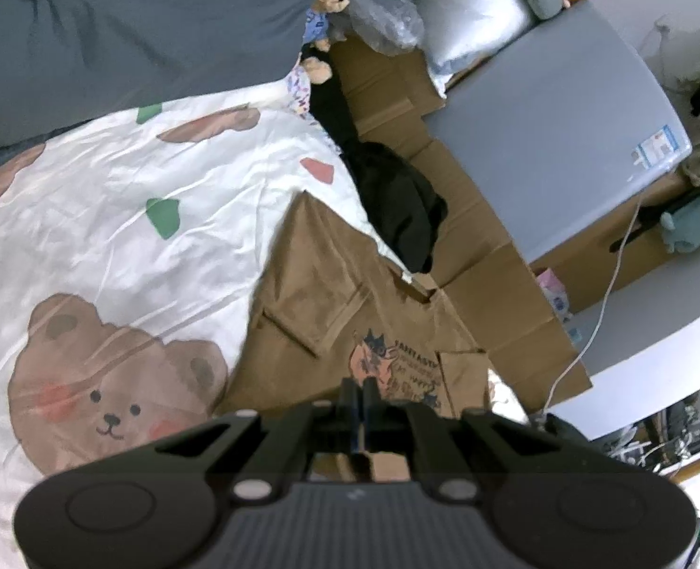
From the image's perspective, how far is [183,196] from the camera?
426mm

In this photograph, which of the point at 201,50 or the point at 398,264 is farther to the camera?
the point at 398,264

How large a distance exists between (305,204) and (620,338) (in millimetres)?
874

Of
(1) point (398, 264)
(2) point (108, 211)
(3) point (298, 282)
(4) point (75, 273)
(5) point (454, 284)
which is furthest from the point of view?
(5) point (454, 284)

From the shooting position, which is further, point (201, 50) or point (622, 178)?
point (622, 178)

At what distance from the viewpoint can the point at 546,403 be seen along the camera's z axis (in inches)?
31.09

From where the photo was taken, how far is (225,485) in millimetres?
57

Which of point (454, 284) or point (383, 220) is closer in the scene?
point (383, 220)

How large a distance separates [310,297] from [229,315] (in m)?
0.139

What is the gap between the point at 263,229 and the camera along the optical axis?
493 millimetres

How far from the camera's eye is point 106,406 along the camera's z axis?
24.8cm

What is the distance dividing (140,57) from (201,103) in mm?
165

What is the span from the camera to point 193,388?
0.314 metres

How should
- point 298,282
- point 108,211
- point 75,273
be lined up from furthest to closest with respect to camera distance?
1. point 298,282
2. point 108,211
3. point 75,273

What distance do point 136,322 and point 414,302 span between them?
19.52 inches

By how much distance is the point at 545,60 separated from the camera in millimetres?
577

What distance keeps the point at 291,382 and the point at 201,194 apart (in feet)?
0.939

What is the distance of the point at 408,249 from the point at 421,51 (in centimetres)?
45.9

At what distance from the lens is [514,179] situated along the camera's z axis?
72.6 cm

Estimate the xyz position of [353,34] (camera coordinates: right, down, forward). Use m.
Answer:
(0.006, -0.604, 0.681)

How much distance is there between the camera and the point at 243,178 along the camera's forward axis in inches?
19.46

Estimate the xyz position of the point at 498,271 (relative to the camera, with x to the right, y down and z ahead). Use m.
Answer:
(0.351, -0.034, 0.768)

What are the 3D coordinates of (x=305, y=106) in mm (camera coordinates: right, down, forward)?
(-102, -402, 706)
